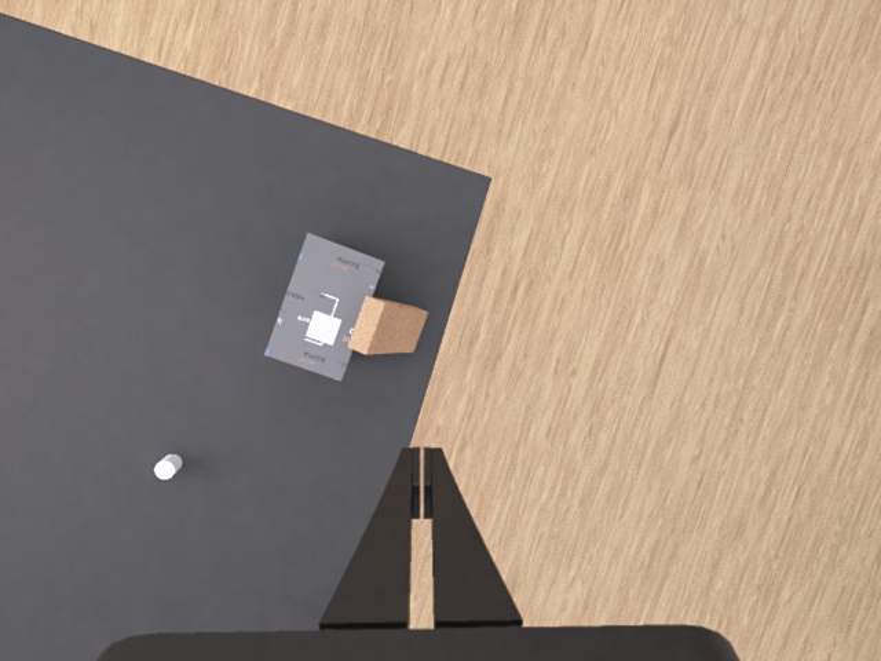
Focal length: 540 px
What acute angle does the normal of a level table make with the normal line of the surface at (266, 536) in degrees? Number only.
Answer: 0
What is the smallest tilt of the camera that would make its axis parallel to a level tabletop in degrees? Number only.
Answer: 82
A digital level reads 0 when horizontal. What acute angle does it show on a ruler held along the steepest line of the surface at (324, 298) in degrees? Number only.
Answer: 0
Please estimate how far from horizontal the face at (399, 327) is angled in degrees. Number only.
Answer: 69
